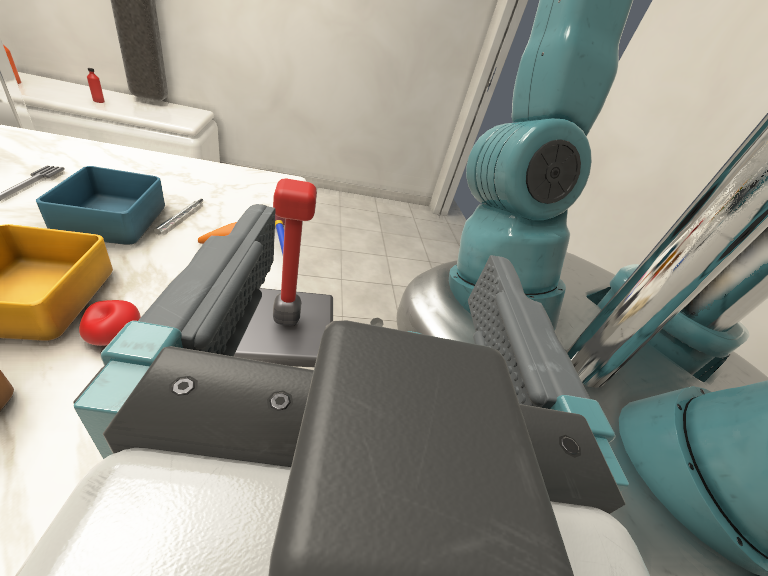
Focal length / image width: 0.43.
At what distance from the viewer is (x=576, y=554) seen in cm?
5.6

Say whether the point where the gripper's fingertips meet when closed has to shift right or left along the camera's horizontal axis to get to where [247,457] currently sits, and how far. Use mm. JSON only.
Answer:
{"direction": "left", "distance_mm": 21}

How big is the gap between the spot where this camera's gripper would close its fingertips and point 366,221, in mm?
2444

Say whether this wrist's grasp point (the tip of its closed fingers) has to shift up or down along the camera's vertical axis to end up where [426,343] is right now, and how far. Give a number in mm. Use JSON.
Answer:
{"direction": "down", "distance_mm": 23}

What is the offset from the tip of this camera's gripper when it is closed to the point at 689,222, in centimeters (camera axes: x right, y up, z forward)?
(26.0, 4.2, 13.4)

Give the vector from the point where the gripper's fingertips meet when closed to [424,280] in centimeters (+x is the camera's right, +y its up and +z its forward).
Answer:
(6.0, -0.3, 33.9)

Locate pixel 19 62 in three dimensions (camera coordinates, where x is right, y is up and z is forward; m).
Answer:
(-2.224, 1.376, 2.105)

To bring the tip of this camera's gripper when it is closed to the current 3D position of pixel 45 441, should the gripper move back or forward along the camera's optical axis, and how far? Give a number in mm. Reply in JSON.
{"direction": "forward", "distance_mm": 113}

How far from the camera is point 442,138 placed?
2673 millimetres

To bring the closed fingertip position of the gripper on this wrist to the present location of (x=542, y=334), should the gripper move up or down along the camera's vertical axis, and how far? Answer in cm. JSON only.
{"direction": "down", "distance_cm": 3.0}

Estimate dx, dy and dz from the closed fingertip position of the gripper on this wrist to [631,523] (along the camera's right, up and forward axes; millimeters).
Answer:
(208, -210, 129)

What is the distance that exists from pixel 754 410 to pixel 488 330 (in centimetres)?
29.1

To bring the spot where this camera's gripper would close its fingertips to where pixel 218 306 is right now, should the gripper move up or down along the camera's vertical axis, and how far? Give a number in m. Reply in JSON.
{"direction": "down", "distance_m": 0.019}

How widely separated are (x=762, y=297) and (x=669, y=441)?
26.1 cm

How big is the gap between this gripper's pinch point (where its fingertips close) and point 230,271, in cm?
6.9

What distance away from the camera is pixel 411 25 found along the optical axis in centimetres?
219.9

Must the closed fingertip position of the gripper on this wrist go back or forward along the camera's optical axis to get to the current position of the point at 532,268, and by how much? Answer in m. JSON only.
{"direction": "forward", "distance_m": 0.249}

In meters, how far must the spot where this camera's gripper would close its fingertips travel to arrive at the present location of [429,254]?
2.27

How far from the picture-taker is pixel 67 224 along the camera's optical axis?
0.43 meters

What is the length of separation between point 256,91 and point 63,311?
2477 millimetres
